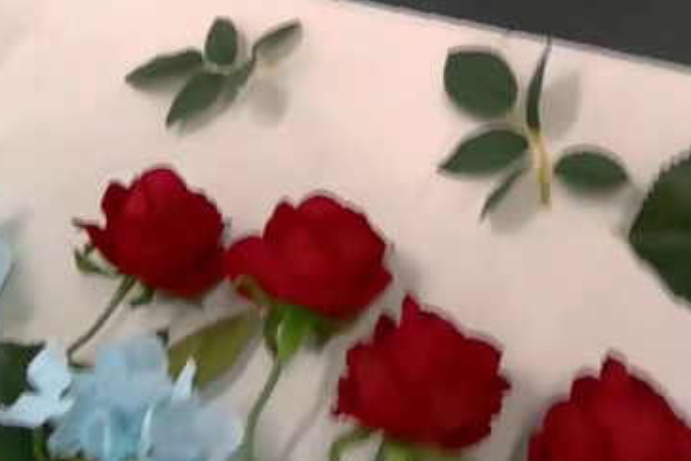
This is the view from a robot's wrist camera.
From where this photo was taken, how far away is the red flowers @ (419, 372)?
34.5 cm
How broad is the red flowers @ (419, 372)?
7.6 cm
